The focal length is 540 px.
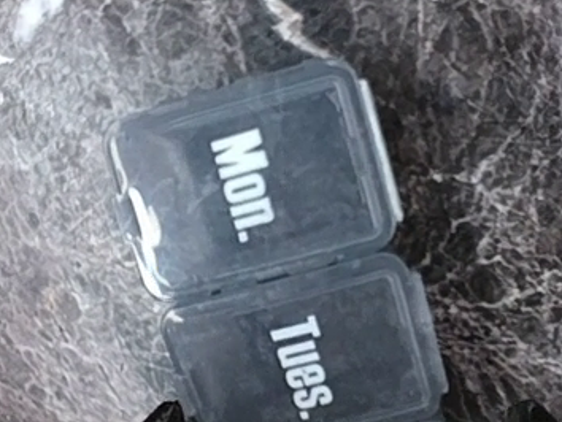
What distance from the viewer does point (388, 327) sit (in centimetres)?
7.6

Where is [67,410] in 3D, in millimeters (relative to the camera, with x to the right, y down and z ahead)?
(-48, 45, 111)

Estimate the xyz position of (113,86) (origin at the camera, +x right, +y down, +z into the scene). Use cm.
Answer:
(-3.2, -2.3, 9.9)

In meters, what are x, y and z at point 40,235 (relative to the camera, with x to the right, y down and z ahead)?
(-0.050, 0.006, 0.105)

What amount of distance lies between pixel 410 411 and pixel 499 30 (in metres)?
0.068

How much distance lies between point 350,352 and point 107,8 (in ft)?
0.249

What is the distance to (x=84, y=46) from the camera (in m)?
0.098

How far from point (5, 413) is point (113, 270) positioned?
0.166 ft

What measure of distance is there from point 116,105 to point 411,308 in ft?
0.212

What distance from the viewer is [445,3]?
0.090 metres

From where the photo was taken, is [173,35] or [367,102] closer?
[367,102]

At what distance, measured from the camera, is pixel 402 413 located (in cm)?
7.8

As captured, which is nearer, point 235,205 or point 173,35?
point 235,205

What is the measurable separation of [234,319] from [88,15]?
0.064m

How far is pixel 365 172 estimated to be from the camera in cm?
7.4

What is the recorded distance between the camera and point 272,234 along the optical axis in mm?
76

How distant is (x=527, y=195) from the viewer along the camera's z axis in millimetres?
93

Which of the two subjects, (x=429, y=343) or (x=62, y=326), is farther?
(x=62, y=326)

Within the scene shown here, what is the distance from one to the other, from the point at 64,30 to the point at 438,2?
72 millimetres

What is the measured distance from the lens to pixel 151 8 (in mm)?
96

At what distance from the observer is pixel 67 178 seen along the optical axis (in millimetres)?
103
